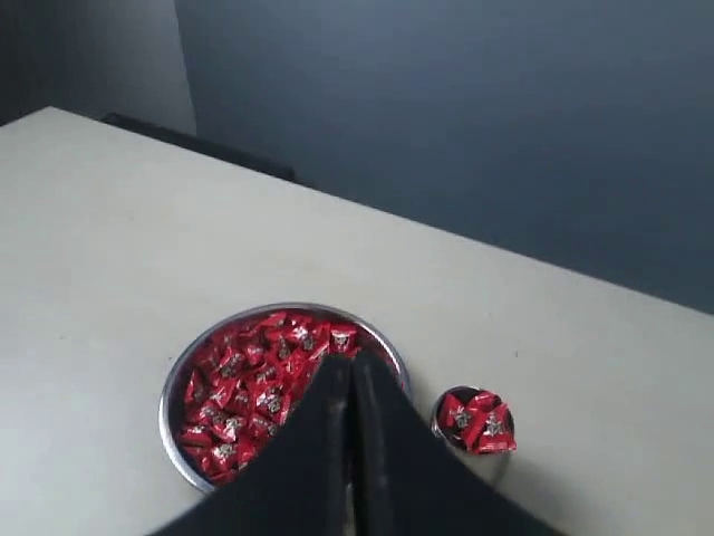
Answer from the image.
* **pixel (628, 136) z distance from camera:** 84.3 centimeters
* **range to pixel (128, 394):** 55.0 centimeters
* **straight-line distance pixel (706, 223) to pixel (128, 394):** 85.3 centimeters
